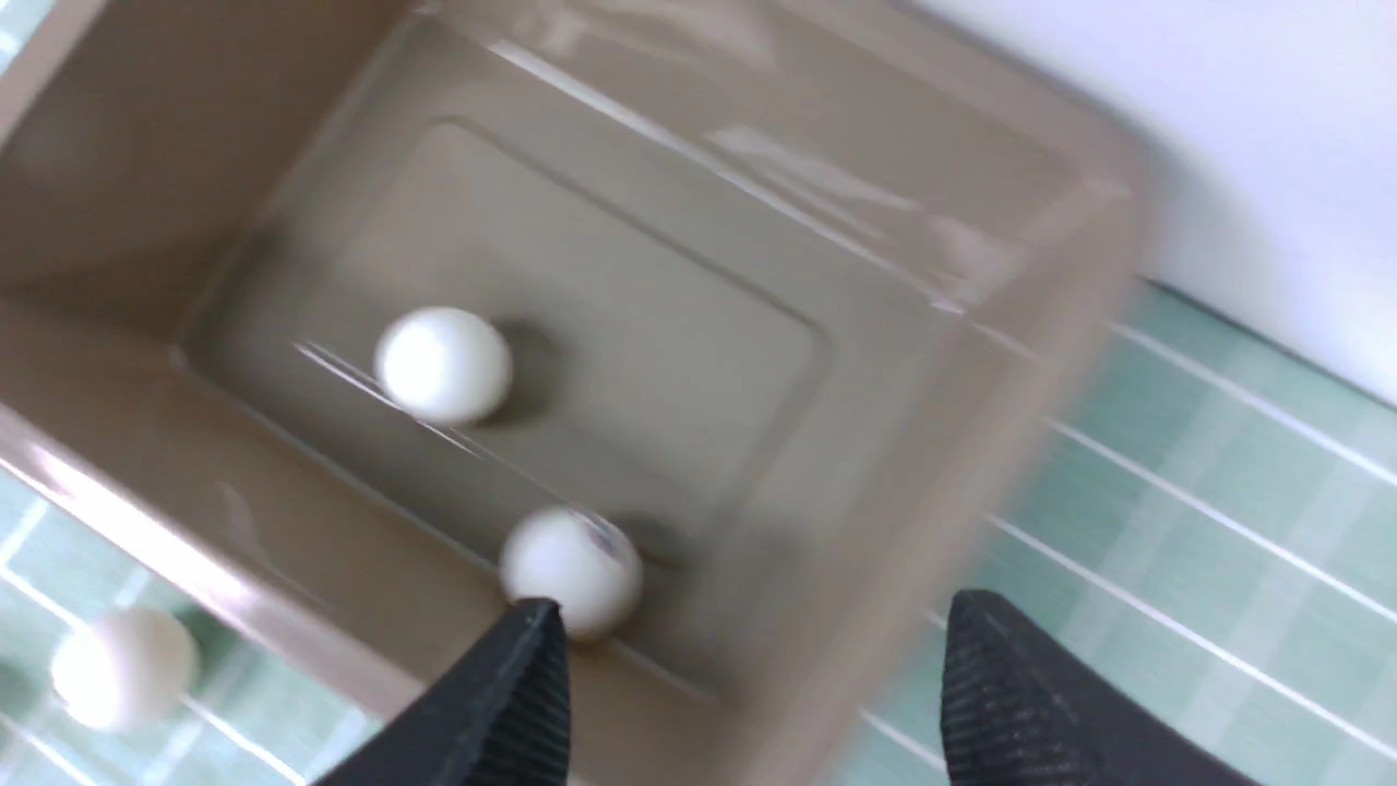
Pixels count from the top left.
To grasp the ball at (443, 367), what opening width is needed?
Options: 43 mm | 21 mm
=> 43 mm
